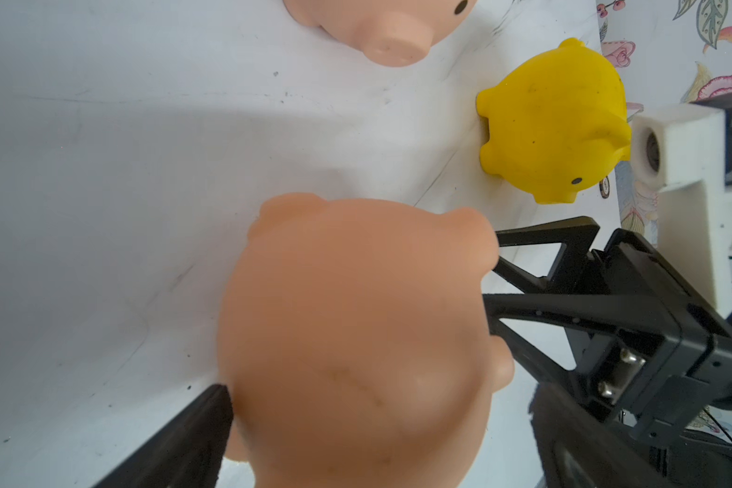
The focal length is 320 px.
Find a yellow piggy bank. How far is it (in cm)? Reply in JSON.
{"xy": [557, 108], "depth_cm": 22.8}
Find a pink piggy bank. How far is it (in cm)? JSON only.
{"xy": [388, 1], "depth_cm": 13.4}
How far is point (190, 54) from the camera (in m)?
0.142
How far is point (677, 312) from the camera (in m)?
0.129
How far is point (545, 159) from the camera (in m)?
0.238
